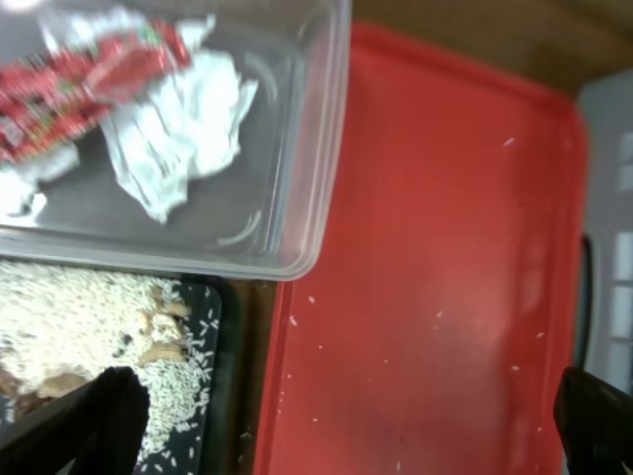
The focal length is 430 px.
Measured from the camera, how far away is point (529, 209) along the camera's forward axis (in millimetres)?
406

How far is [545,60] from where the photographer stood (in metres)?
0.421

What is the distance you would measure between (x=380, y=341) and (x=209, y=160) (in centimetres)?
19.8

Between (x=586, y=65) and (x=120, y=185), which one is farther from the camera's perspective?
(x=586, y=65)

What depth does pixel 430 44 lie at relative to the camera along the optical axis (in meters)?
0.383

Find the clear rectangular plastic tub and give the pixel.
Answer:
(274,198)

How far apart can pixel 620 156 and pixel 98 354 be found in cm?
46.9

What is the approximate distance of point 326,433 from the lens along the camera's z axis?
34.1 centimetres

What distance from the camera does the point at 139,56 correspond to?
291 mm

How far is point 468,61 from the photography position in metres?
0.378

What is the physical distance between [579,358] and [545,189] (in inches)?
6.75

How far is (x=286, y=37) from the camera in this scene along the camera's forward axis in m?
0.336

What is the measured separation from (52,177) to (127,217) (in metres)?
0.052

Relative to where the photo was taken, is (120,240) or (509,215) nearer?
(120,240)

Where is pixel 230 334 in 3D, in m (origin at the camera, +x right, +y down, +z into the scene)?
(-0.063, 0.072, 0.324)

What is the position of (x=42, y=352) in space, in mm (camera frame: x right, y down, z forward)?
(-175, 74, 287)

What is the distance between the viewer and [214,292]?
0.322 meters

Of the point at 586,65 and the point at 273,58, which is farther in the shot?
the point at 586,65

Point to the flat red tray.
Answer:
(442, 290)
